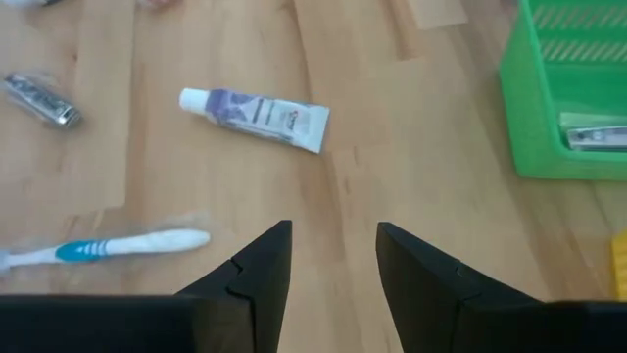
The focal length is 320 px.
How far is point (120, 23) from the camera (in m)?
0.27
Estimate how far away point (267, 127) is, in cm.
21.4
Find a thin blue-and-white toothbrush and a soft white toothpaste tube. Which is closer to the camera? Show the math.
Thin blue-and-white toothbrush: at (119, 246), depth ≈ 19.2 cm
Soft white toothpaste tube: at (257, 117), depth ≈ 21.4 cm
Depths: 19.2 < 21.4
Closer to the camera: thin blue-and-white toothbrush
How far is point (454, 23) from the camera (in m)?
0.25
